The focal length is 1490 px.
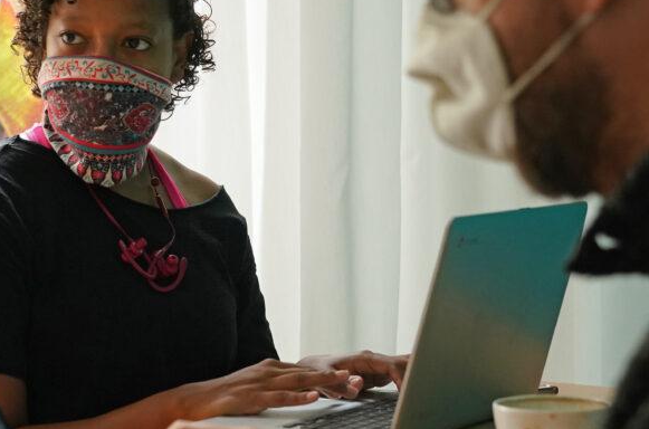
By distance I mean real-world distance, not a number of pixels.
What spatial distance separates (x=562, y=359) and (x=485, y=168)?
343mm

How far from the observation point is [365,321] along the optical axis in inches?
103

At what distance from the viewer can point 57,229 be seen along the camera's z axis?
78.1 inches

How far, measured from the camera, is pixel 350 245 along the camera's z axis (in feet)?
8.57

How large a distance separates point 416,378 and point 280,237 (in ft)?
3.59

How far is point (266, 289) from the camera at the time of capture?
2.68 metres

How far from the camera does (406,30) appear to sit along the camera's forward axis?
2546 mm

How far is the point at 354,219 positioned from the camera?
2.61m

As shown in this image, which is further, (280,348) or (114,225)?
(280,348)

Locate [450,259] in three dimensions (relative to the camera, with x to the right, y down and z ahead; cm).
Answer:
(13, 5, 157)

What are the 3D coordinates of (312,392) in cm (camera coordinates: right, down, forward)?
(-2, 22, 185)

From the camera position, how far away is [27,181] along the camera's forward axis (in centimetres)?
199

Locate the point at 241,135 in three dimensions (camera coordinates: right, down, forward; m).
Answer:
(-0.15, -0.14, 2.73)

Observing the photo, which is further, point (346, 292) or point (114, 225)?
point (346, 292)

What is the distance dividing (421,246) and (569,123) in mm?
1501

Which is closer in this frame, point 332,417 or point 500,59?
point 500,59

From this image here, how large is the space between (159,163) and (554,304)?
0.65 m

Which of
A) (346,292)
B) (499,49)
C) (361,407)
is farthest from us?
(346,292)

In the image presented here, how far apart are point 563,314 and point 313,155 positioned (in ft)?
1.68

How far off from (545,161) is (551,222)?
2.41 feet

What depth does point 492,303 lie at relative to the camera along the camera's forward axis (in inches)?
67.1

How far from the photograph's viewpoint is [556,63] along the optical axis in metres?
1.02

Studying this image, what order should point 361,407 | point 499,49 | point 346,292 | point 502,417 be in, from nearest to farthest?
point 499,49, point 502,417, point 361,407, point 346,292
